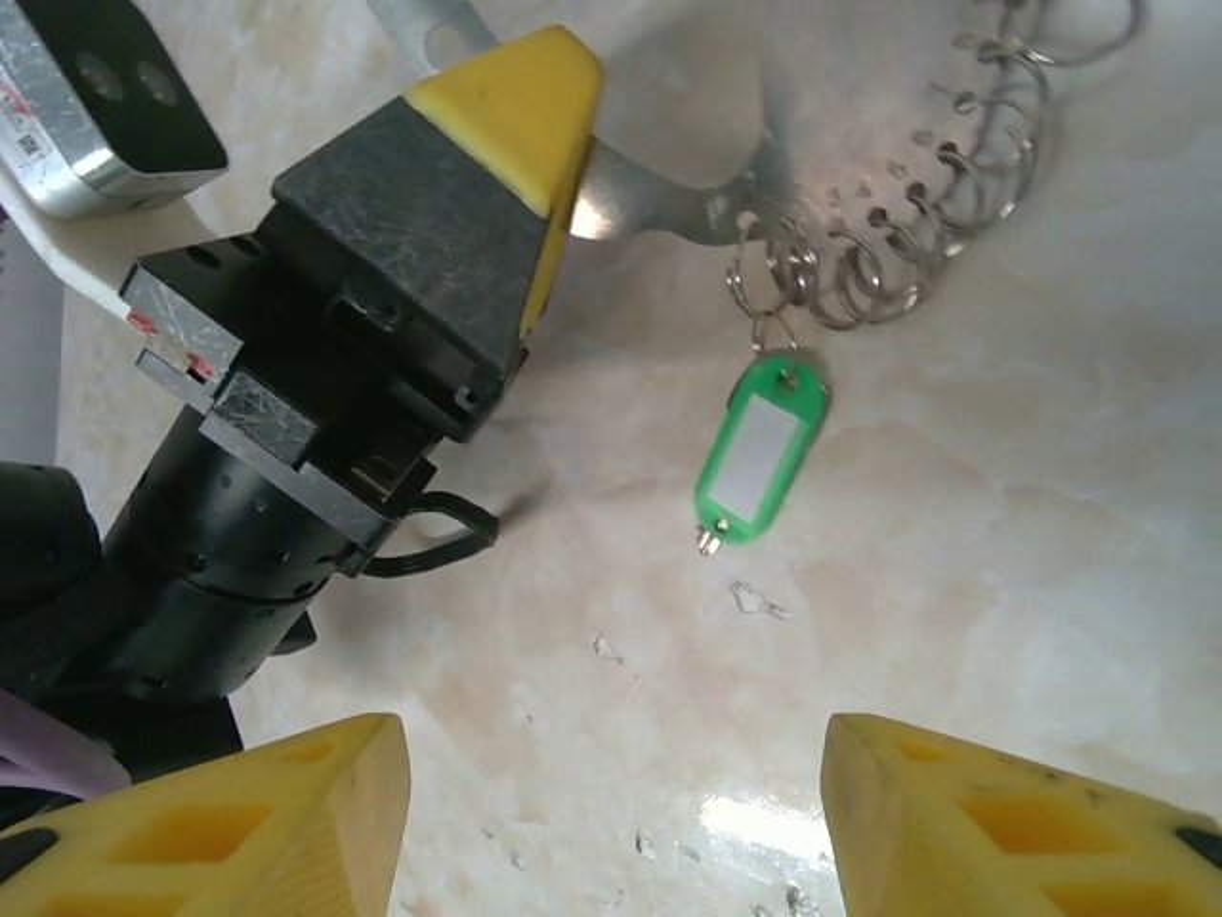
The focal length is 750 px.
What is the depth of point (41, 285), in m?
0.653
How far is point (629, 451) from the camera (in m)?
0.217
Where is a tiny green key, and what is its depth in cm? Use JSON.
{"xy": [778, 402], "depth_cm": 18.4}
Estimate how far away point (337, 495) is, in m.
0.147
